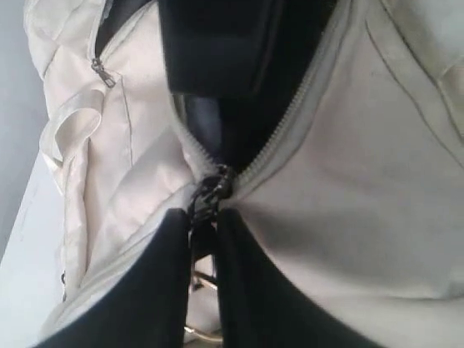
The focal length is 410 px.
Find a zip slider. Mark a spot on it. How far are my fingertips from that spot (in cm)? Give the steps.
Where the fingertips would meet: at (201, 238), depth ≈ 12.0 cm
Zip slider: at (98, 67), depth ≈ 42.1 cm
Ahead = object depth − fingertip depth = 42.1 − 12.0 = 30.1 cm
Right of the fingertips ≈ -10.1 cm
Down from the fingertips ≈ -9.6 cm
Straight-line distance = √(ahead² + right² + down²) = √(30.1² + (-10.1)² + (-9.6)²) = 33.2 cm
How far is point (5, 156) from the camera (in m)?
0.672
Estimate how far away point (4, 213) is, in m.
0.650
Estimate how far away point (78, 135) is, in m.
0.449
